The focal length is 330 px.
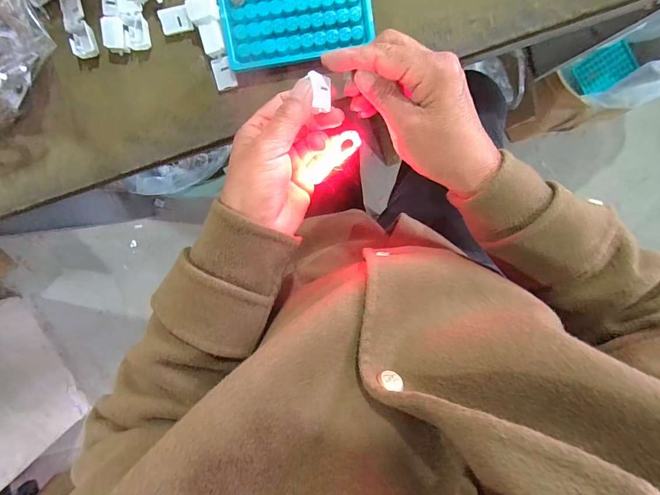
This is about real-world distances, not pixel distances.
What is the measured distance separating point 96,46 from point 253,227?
235 mm

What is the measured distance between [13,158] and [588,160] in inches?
50.33

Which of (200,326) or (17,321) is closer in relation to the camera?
(200,326)

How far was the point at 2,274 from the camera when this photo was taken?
3.129ft

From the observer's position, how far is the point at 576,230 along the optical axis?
229 mm

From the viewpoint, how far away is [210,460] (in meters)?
0.153

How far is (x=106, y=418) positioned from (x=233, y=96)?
28.4cm

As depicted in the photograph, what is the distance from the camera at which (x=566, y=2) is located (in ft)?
0.982

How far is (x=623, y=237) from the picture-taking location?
240mm

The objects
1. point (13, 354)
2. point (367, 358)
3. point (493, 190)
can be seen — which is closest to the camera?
point (367, 358)

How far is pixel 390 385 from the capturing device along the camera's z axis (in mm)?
193

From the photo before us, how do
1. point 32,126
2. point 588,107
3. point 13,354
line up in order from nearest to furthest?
point 32,126 < point 588,107 < point 13,354

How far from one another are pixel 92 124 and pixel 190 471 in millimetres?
311

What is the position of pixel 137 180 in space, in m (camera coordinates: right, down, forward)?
(-0.443, -0.154, 0.756)

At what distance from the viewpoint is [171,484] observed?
14.4cm

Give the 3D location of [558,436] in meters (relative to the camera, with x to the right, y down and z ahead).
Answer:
(0.110, 0.091, 0.158)

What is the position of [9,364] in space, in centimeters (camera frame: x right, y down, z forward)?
(-88.4, 32.2, 90.6)

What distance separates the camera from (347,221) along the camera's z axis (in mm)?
421

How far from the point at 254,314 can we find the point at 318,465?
11.9 cm

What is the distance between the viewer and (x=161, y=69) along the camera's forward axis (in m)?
0.304

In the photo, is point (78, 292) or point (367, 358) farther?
point (78, 292)

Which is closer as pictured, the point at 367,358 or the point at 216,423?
the point at 216,423

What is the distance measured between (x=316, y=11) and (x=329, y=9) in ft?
0.039
